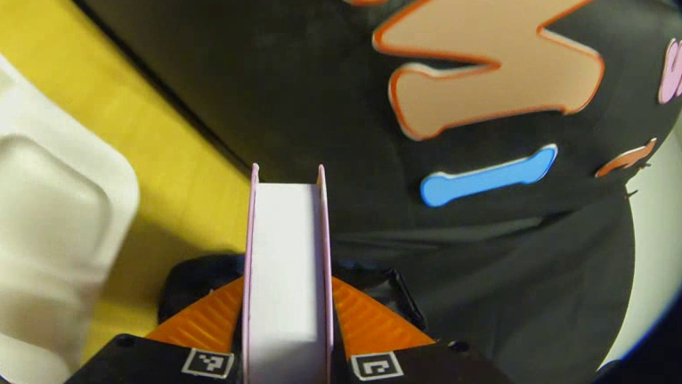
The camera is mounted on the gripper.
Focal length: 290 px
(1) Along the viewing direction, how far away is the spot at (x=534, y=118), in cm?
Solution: The spot at (x=534, y=118) is at a depth of 31.5 centimeters.
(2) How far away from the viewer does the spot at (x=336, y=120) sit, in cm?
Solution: Along the camera's viewing axis, the spot at (x=336, y=120) is 33.7 centimeters out.
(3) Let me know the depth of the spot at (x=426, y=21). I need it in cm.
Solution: The z-distance from the camera to the spot at (x=426, y=21) is 18.5 centimeters.
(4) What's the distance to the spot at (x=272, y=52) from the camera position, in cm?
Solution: From the viewpoint of this photo, the spot at (x=272, y=52) is 23.5 centimeters away.
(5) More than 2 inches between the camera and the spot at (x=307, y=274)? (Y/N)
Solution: Y
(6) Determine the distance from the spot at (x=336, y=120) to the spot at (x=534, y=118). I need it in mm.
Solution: Measured in 3D, the distance from the spot at (x=336, y=120) to the spot at (x=534, y=118) is 278 millimeters.
